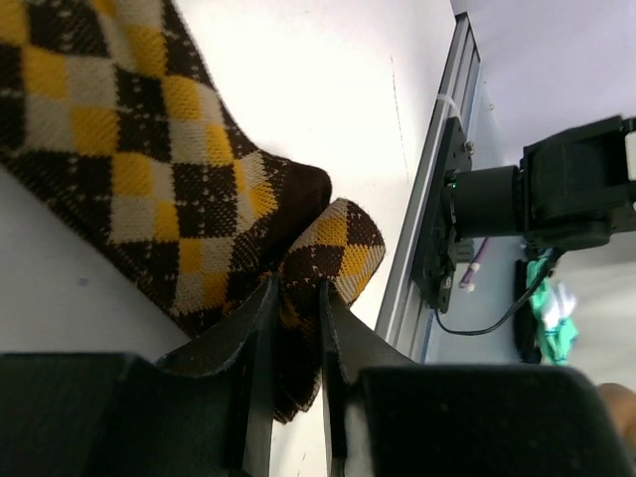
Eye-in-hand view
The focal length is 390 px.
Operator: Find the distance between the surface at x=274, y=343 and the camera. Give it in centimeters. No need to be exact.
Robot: The surface at x=274, y=343 sits about 9 cm away.
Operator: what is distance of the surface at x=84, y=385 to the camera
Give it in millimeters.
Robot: That's 32 mm.
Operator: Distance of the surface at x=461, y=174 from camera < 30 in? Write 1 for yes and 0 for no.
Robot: 1
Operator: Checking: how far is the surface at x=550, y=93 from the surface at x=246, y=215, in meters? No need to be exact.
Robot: Best guess: 0.57 m.
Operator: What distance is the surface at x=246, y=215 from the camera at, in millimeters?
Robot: Depth: 151 mm.
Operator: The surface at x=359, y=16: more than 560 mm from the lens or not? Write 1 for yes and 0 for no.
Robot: 0
